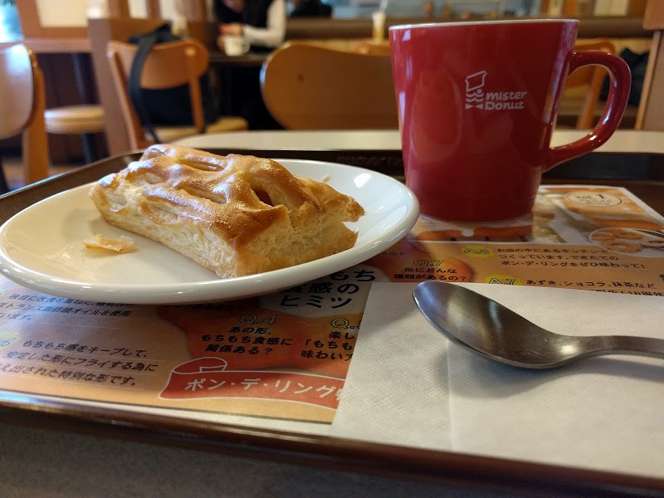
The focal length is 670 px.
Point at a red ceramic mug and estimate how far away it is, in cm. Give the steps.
Location: (489, 111)
Edge pixels: (406, 173), (602, 51)
Size in pixels = sqrt((602 - 406)^2 + (173 - 51)^2) = 231 px
True size: about 10.6 cm
Depth = focal length * true size / size in pixels = 670 * 10.6 / 231 = 30.7 cm
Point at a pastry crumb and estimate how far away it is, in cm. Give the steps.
Location: (111, 244)
Edge pixels: (83, 241), (135, 246)
Size in pixels = sqrt((135 - 83)^2 + (246 - 241)^2) = 52 px
True size: about 2.3 cm
Depth = focal length * true size / size in pixels = 670 * 2.3 / 52 = 29.6 cm
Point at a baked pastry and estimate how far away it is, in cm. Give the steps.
Location: (227, 209)
Edge pixels: (92, 187), (356, 234)
Size in pixels = sqrt((356 - 92)^2 + (234 - 187)^2) = 268 px
True size: about 11.1 cm
Depth = focal length * true size / size in pixels = 670 * 11.1 / 268 = 27.8 cm
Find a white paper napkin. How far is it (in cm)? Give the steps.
Location: (395, 376)
Edge pixels: (393, 285), (398, 444)
Size in pixels = sqrt((398 - 393)^2 + (444 - 285)^2) = 159 px
True size: about 5.0 cm
Depth = focal length * true size / size in pixels = 670 * 5.0 / 159 = 21.1 cm
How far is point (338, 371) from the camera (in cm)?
21.6
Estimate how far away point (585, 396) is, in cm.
20.2
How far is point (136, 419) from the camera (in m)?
0.194
